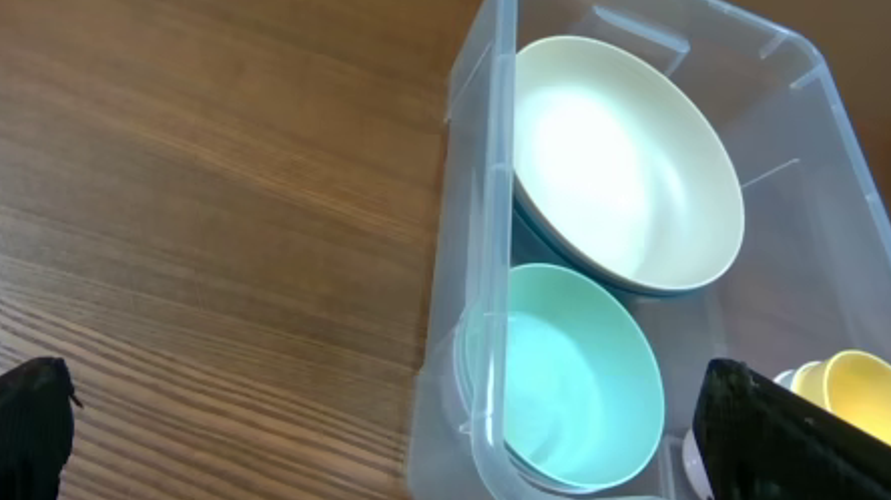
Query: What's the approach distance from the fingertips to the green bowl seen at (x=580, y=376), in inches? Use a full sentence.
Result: The approach-axis offset between the TCP and the green bowl seen at (x=580, y=376) is 8.9 in.
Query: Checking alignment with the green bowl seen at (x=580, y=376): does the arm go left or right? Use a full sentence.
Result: To line up with the green bowl seen at (x=580, y=376), the gripper must shift right.
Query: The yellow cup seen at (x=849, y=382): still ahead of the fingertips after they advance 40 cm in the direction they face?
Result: no
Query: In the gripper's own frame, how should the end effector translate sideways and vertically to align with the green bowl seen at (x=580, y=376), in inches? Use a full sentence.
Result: In the gripper's own frame, pointing the fingers straight at the green bowl seen at (x=580, y=376) calls for a shift of 4.6 in right and 8.6 in down.
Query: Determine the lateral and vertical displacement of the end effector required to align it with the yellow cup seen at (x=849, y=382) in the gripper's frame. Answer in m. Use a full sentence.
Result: The in-plane displacement from the gripper axis to the yellow cup seen at (x=849, y=382) amounts to 0.238 m right and 0.177 m down.
